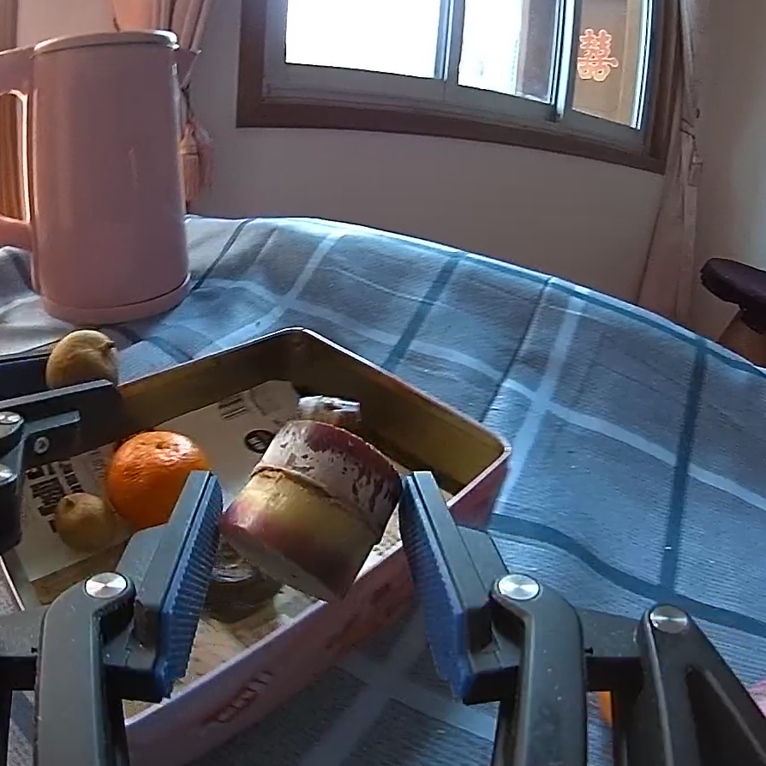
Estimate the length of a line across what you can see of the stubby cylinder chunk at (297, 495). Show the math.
Actual span ≈ 3.0 cm
Opposite edges: (256, 469), (373, 545)
Apparent span = √((373 − 256)² + (545 − 469)²) = 140 px
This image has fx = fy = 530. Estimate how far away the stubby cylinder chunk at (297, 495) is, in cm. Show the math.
Depth = focal length × actual span ÷ apparent span = 530 × 3.0 ÷ 140 = 11.4 cm
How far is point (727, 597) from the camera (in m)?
0.177
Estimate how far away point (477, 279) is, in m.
0.383
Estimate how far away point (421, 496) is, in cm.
10.7
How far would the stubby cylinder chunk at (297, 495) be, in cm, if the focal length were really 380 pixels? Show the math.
Depth = focal length × actual span ÷ apparent span = 380 × 3.0 ÷ 140 = 8.1 cm
